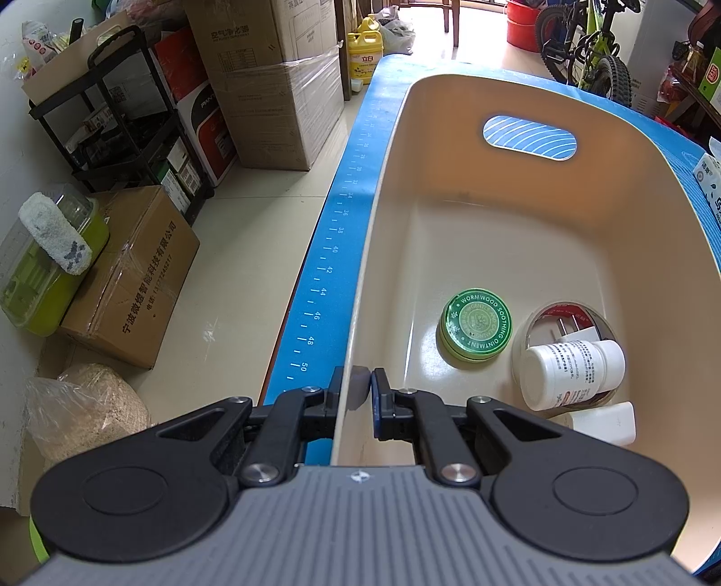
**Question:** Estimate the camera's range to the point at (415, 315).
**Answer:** 23.5 centimeters

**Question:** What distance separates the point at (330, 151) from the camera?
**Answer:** 101.1 centimeters

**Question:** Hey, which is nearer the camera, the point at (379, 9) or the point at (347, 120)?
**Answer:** the point at (347, 120)

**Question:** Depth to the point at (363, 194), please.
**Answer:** 28.7 centimeters

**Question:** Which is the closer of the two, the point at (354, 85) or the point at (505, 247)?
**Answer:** the point at (505, 247)

